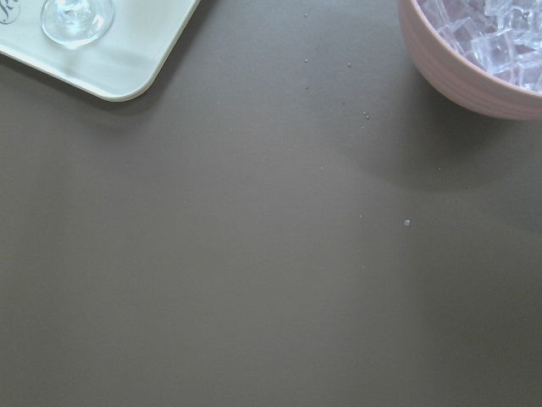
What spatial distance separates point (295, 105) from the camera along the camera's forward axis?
0.32 meters

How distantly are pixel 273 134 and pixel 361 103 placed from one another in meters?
0.08

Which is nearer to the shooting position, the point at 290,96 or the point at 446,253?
the point at 446,253

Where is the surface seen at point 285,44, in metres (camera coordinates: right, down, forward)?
(0.012, -0.138, 0.337)

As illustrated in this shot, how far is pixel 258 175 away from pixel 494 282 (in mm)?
188

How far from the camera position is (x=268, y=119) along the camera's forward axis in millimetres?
321

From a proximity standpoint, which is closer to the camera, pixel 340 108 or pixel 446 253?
pixel 446 253

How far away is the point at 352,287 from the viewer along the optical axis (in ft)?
0.94

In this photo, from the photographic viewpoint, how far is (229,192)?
12.14 inches

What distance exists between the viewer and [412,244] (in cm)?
29.0

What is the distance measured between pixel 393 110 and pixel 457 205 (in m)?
0.09

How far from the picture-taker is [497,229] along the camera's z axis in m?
0.29

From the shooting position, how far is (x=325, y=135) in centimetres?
31.5

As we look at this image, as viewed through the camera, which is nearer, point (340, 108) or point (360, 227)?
point (360, 227)

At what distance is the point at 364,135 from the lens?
1.031 feet

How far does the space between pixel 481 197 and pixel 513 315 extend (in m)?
0.09

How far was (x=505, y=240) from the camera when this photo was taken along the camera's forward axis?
28.8cm

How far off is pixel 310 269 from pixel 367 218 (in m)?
0.06

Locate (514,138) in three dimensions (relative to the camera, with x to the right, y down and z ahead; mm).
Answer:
(193, -53, 312)

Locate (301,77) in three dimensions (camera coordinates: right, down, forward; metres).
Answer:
(0.025, -0.107, 0.328)

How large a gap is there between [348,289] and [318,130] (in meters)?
0.13
